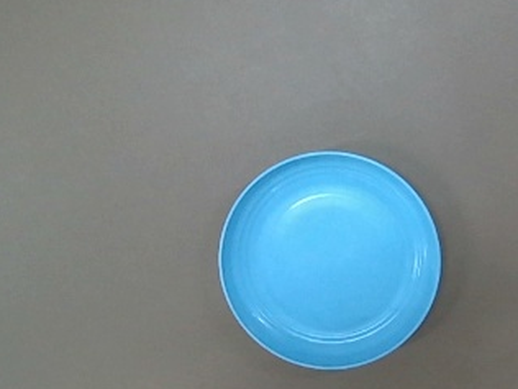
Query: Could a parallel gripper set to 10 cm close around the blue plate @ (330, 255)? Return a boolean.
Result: False
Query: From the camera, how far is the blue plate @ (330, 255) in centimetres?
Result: Around 58.1 cm.
